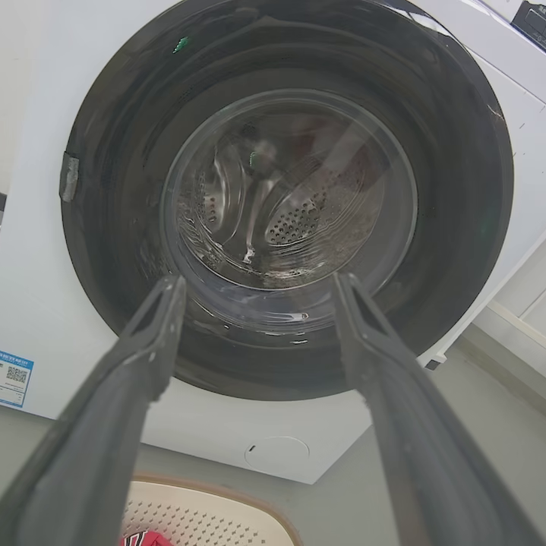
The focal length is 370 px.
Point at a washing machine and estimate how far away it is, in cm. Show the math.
Location: (276, 142)
Edge pixels: (19, 151), (527, 255)
Span in the image = √((527 − 19)² + (255 − 151)²) = 519 px
Actual span ≈ 62.7 cm
Distance = focal length × actual span / span in the image = 370 × 62.7 / 519 = 44.7 cm
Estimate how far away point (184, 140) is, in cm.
40.7
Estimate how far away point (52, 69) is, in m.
0.36
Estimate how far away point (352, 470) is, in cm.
83.9
